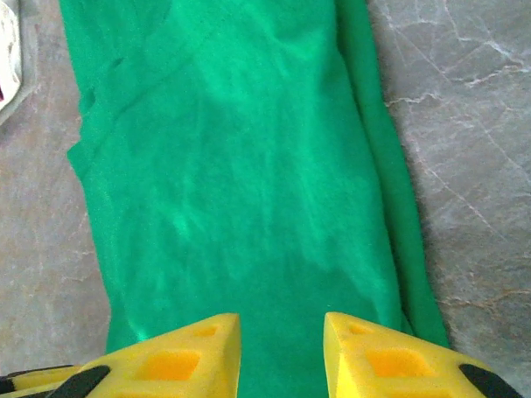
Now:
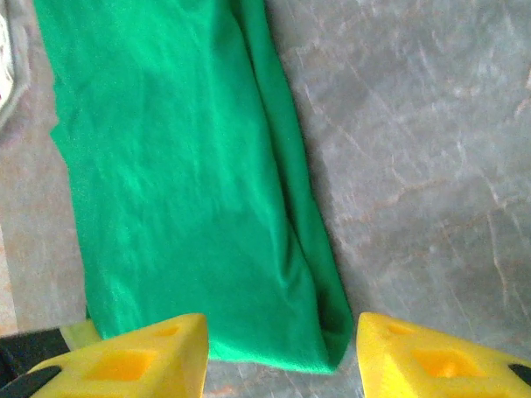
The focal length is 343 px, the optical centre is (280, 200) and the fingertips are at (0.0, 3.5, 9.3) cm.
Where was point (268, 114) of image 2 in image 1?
[379, 170]
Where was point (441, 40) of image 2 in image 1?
out of view
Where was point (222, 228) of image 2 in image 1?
[297, 290]
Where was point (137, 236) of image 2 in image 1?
[177, 283]
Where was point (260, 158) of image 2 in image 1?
[371, 223]
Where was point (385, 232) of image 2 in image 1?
[516, 325]
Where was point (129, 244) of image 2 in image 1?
[164, 291]
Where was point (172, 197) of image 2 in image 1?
[230, 245]
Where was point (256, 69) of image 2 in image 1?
[366, 116]
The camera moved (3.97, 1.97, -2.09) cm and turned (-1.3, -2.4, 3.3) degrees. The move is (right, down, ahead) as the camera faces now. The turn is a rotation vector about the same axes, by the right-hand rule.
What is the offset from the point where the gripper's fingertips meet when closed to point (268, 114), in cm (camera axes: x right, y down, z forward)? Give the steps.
In image 1: (379, 170)
Lens distortion: small
Corrected for the turn = (379, 170) rotated by (1.3, 2.4, -3.3) degrees = (393, 156)
Shift in x = 393 - 268 = 125 px
Pixels from centre = 393 - 280 = 113 px
Depth = (focal length · move right - pixels from centre · move ahead) / shift = (343 · 3.97 - 113 · (-2.09)) / 125 = (1361.71 - (-236.17)) / 125 = 1597.88 / 125 = 12.8 cm
Right of the camera = (x - centre x) · depth / focal length = (268 - 280) · 12.8 / 343 = -0.4 cm
Down from the camera = (y - centre y) · depth / focal length = (114 - 200) · 12.8 / 343 = -3.2 cm
Offset = (right, down, depth) - fingertips = (-0.4, -3.2, 12.8) - (0.0, 3.5, 9.3) = (-0.4, -6.7, 3.5) cm
Would the fingertips close on that exact spot? no
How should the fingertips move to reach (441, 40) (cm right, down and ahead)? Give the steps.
In image 1: out of view, so can't triangulate
Depth ≈ 10.1 cm
Right of the camera = (x - centre x) · depth / focal length = (441 - 280) · 10.1 / 343 = 4.7 cm
Down from the camera = (y - centre y) · depth / focal length = (40 - 200) · 10.1 / 343 = -4.7 cm
Offset = (right, down, depth) - fingertips = (4.7, -4.7, 10.1) - (0.0, 3.5, 9.3) = (4.7, -8.2, 0.8) cm
Would the fingertips close on that exact spot? no
